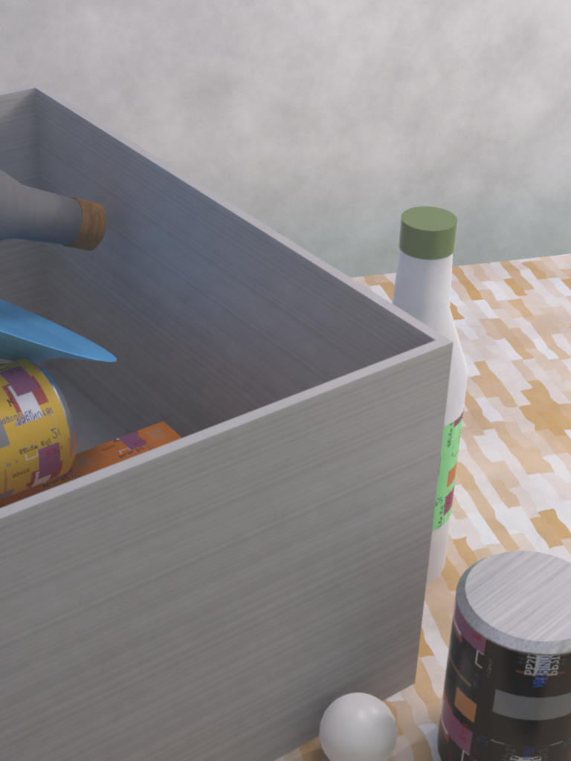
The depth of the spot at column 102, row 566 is 58.8 centimeters.
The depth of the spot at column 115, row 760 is 65.1 centimeters.
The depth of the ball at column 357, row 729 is 70.4 centimeters.
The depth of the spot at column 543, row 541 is 89.2 centimeters.
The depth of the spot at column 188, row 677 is 65.6 centimeters.
